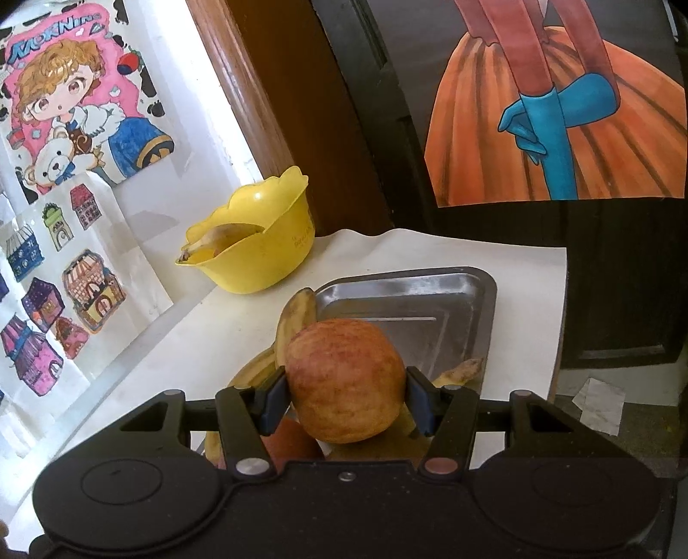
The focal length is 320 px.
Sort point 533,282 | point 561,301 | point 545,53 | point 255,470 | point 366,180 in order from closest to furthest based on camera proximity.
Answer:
point 255,470, point 561,301, point 533,282, point 545,53, point 366,180

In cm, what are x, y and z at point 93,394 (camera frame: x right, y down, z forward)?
(-37.0, 14.3, 34.5)

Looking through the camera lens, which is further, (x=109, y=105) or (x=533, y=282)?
(x=109, y=105)

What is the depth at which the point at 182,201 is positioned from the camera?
1.487 feet

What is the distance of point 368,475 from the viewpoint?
0.177 feet

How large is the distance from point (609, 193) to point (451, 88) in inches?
14.57

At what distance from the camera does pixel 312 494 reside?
0.049 metres

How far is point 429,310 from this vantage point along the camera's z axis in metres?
0.281

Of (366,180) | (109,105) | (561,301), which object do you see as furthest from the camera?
(366,180)

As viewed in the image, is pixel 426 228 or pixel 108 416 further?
pixel 426 228

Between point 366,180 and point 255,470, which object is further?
point 366,180

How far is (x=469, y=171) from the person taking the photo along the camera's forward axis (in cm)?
56.4

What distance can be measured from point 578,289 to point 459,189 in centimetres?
37.9

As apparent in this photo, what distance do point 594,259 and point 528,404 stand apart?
69.9cm

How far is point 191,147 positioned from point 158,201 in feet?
0.357

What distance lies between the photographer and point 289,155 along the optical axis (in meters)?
0.448

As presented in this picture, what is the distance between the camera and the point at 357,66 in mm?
496

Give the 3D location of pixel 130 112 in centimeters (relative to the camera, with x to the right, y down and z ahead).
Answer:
(-33.2, -28.2, 34.8)

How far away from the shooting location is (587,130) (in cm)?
40.2

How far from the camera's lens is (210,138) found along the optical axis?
0.473 m

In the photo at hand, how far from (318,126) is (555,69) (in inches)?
17.18

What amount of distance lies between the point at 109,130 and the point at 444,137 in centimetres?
57.7

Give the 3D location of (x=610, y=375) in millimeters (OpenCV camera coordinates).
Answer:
(763, 229, 683)
